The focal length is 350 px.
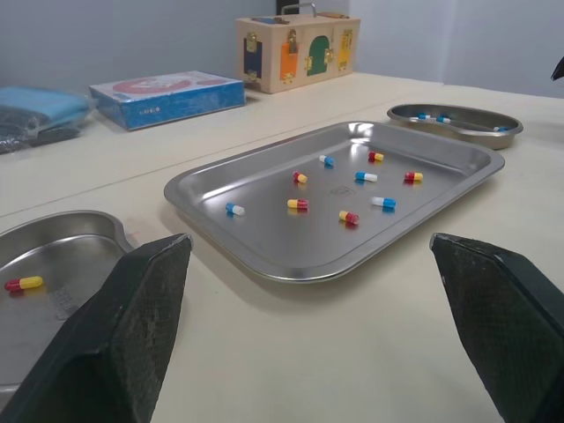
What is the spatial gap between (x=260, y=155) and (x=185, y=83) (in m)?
0.342

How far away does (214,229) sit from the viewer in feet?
0.802

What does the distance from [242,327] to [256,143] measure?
32.2 cm

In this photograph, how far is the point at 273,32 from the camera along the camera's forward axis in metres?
0.673

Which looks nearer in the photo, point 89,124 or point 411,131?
point 411,131

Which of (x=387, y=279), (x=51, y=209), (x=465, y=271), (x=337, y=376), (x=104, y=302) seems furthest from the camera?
(x=51, y=209)

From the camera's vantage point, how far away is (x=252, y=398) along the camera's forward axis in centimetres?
16.3

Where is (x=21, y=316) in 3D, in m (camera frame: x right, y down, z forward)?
(-0.158, 0.063, 0.208)

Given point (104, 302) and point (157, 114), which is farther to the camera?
point (157, 114)

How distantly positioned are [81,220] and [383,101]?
54.7 centimetres

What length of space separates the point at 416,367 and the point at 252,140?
1.243 ft

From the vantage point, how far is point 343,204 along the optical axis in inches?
12.78

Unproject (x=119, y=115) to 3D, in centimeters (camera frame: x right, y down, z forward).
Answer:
(-26.2, -15.1, 55.2)

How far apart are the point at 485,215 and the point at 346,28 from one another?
68.8cm

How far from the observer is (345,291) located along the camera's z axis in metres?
0.221

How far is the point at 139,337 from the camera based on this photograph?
66 millimetres

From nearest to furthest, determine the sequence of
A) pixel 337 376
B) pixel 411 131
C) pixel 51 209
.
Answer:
pixel 337 376, pixel 51 209, pixel 411 131

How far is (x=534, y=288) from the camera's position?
66 millimetres

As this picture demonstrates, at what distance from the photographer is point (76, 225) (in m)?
0.272

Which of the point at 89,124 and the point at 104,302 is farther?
the point at 89,124

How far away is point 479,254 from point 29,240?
300mm

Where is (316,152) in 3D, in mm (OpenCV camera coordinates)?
(39, -73, 433)

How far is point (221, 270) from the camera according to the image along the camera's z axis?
0.788ft
